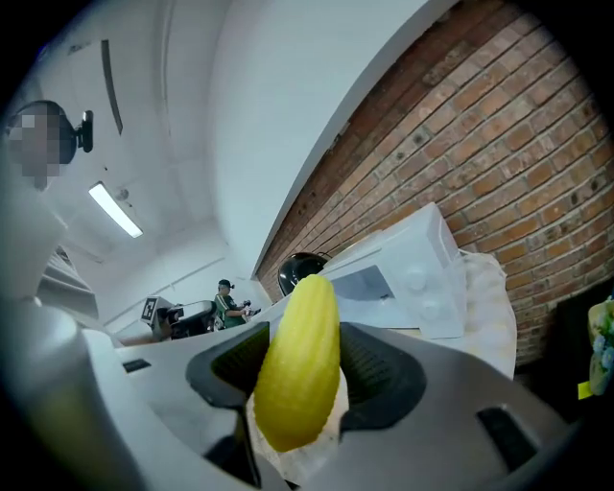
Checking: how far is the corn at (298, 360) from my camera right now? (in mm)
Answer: 86 millimeters
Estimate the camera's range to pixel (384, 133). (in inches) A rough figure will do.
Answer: 16 inches
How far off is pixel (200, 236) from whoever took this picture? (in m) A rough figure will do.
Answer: 2.66 meters
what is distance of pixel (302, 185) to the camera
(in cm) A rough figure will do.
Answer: 73 centimeters
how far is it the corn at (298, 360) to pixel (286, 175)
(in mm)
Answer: 733 millimeters
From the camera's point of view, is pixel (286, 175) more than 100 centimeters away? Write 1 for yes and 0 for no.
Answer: 0
